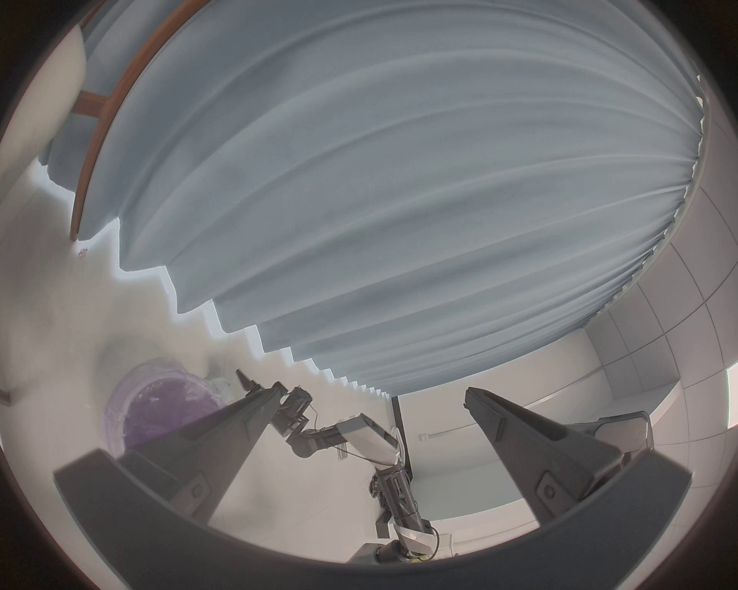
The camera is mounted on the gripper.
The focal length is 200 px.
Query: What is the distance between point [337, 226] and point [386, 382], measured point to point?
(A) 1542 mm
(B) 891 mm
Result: A
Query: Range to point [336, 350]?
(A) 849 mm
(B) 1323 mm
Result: A
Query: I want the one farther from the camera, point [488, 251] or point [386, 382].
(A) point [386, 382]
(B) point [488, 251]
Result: A
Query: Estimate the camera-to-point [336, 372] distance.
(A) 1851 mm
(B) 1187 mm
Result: B
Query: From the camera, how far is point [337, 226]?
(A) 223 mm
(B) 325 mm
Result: B
